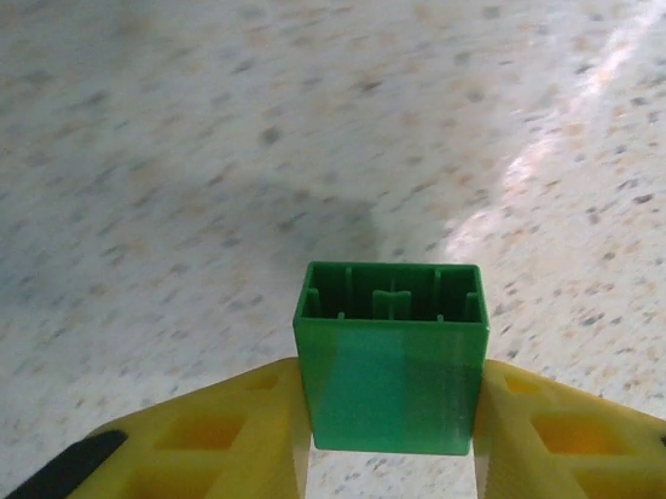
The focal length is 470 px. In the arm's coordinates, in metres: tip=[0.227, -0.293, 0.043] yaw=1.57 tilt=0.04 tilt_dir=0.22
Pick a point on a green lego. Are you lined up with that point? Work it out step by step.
Green lego: pixel (392, 360)
Spot straight below the gripper: (390, 386)
Offset right in the image ≈ 0.000 m
Offset up in the image ≈ 0.013 m
Image right, in the arm's axes = (cos(yaw), sin(yaw)) = (cos(1.57), sin(1.57)) = (0.001, 1.000)
Image up, in the arm's axes = (-sin(yaw), cos(yaw)) = (-1.000, 0.001)
Move = offset right × image right + offset up × image up = 0.000 × (0.001, 1.000) + 0.013 × (-1.000, 0.001) = (-0.013, 0.000) m
Target = tip + move = (0.227, -0.293) + (-0.013, 0.000) = (0.214, -0.293) m
Distance to move = √((-0.013)² + 0.000²) = 0.013 m
Lined up (within 0.02 m)? 0.013 < 0.02, so yes
